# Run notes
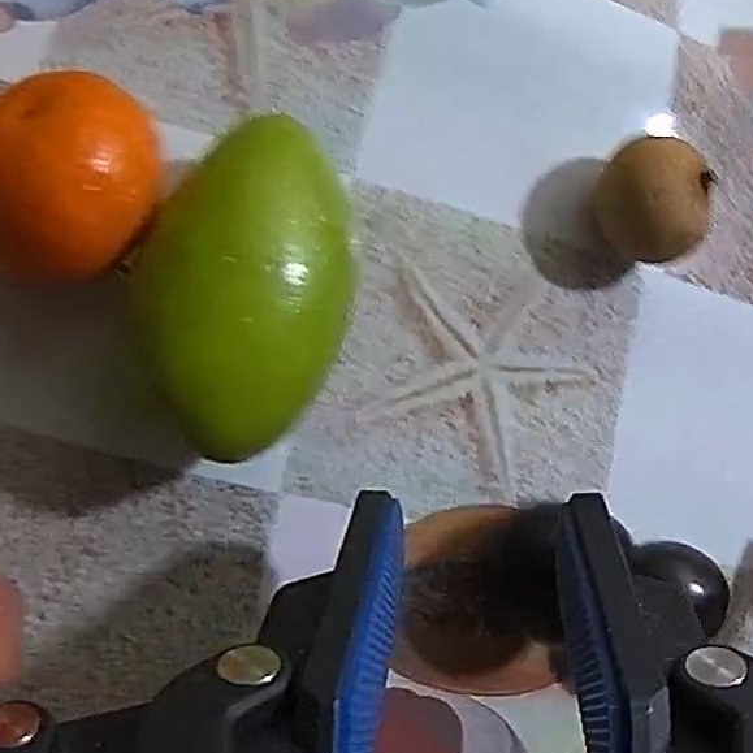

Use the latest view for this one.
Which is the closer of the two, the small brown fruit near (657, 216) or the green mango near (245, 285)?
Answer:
green mango
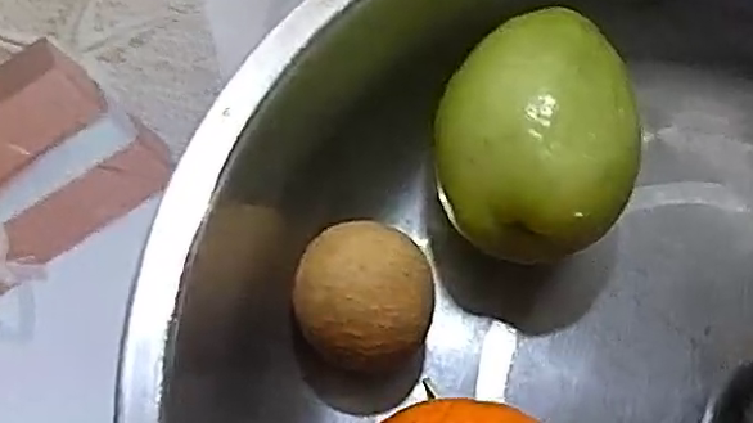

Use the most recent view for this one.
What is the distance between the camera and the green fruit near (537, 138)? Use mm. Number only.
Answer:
132
